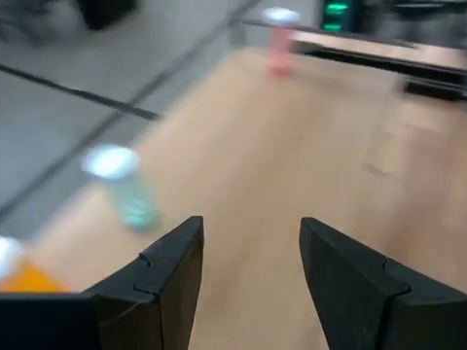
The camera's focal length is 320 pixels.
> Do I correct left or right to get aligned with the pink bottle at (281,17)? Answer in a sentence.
Compared with the jaws, the pink bottle at (281,17) is off to the right.
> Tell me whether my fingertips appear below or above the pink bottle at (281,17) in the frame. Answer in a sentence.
In the frame, the fingertips are below the pink bottle at (281,17).
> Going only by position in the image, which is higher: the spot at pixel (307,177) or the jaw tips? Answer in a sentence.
The spot at pixel (307,177) is higher in the image.
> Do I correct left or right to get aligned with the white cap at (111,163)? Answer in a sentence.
Compared with the jaws, the white cap at (111,163) is off to the left.
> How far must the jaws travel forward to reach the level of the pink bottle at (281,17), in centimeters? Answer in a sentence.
The remaining forward travel before the fingers are even with the pink bottle at (281,17) is 25.1 centimeters.
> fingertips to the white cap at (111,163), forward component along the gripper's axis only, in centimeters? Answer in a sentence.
Moving straight along its axis, the tool tip reaches the level of the white cap at (111,163) after 8.8 centimeters.
